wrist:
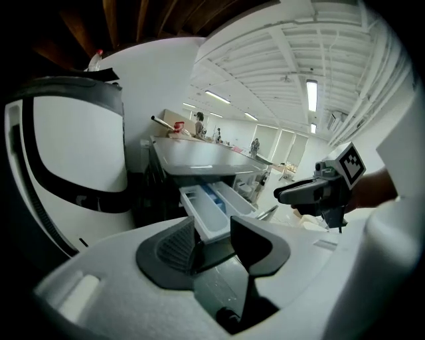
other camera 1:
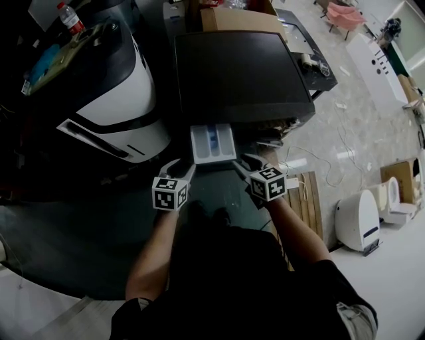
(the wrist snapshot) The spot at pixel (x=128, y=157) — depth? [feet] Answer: 4.1
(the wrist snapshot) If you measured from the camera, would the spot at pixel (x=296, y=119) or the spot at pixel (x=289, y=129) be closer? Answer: spot at pixel (x=296, y=119)
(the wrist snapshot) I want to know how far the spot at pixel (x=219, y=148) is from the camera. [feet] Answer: 2.4
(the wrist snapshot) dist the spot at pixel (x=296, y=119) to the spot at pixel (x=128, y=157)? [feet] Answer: 19.1
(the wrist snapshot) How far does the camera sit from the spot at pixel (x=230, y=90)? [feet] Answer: 10.3
